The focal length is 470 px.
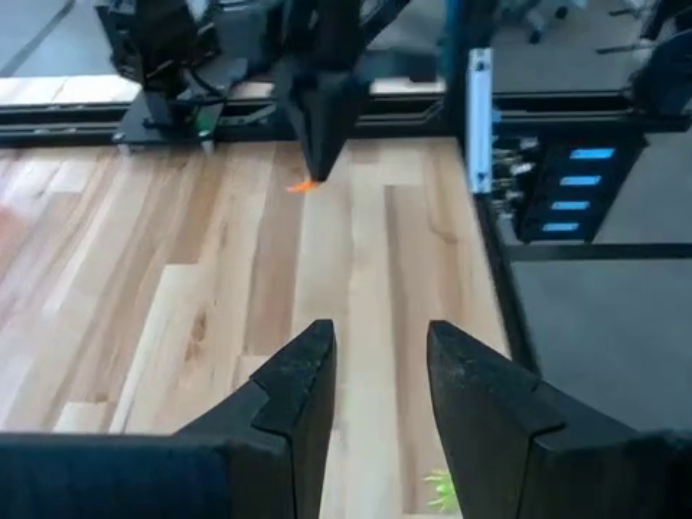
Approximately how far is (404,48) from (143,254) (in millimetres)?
326

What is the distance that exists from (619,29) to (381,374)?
3056mm

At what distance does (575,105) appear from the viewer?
596 mm

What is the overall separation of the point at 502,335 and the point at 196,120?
0.441 m

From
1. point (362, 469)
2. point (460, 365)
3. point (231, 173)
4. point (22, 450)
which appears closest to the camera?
point (22, 450)

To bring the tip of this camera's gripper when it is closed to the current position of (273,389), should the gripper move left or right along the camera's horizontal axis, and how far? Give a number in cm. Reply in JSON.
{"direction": "left", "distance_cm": 2.0}

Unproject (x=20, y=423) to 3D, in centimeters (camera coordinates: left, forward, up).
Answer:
(25.4, 35.8, -12.8)

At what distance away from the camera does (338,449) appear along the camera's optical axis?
13.31 inches

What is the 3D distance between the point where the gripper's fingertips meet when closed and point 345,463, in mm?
256

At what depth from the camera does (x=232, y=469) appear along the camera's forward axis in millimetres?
34

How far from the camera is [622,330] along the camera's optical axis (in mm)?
1329

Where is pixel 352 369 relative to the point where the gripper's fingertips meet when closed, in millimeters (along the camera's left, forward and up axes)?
(4, 270, -70)

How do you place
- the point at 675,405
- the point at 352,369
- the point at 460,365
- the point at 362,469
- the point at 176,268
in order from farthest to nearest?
the point at 675,405 > the point at 176,268 > the point at 352,369 > the point at 362,469 > the point at 460,365

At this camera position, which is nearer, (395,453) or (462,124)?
(395,453)

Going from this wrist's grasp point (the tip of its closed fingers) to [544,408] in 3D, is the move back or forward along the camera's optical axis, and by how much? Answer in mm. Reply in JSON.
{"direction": "back", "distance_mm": 44}

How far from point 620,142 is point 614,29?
2.639 metres

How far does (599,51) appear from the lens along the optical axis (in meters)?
2.477

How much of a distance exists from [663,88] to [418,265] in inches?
15.20

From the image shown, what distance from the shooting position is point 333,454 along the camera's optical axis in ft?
1.102

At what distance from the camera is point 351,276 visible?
44.4 cm

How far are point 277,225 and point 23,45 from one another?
10.067ft

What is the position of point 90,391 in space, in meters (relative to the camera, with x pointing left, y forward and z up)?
(0.207, 0.374, -0.107)

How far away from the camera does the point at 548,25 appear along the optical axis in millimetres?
2705

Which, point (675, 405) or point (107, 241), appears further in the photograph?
point (675, 405)

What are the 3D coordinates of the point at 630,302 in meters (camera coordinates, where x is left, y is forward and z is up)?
(-0.852, 1.392, -0.128)

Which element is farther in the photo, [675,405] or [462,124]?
[675,405]

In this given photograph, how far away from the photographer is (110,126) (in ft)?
1.988
